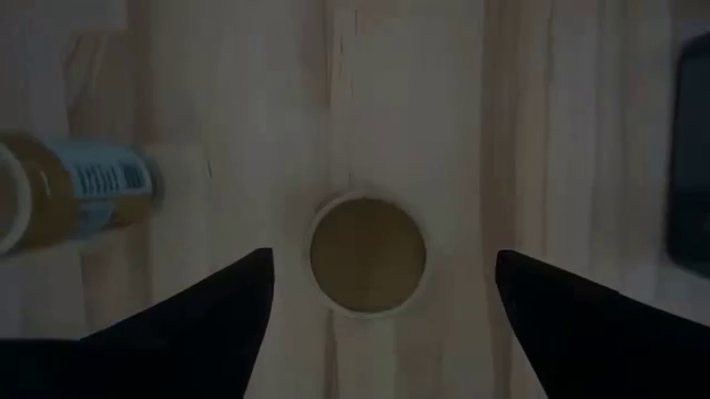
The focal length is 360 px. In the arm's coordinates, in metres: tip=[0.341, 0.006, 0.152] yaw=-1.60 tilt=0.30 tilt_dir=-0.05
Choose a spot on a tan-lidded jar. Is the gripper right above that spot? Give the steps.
Tan-lidded jar: at (368, 254)
Where the gripper would land: (381, 236)
Error right in the image ≈ -0.006 m
Error up in the image ≈ -0.008 m
Image right, in the arm's axes = (cos(yaw), sin(yaw)) = (cos(-1.60), sin(-1.60)) = (-0.029, -1.000)
Image up, in the arm's axes = (-sin(yaw), cos(yaw)) = (1.000, -0.029)
Move = error right × image right + error up × image up = -0.006 × (-0.029, -1.000) + (-0.008) × (1.000, -0.029) = (-0.008, 0.006) m
Target = tip + move = (0.341, 0.006) + (-0.008, 0.006) = (0.333, 0.012) m
Distance to move = √((-0.008)² + 0.006²) = 0.010 m
Lined up (within 0.02 m)? 0.010 < 0.02, so yes
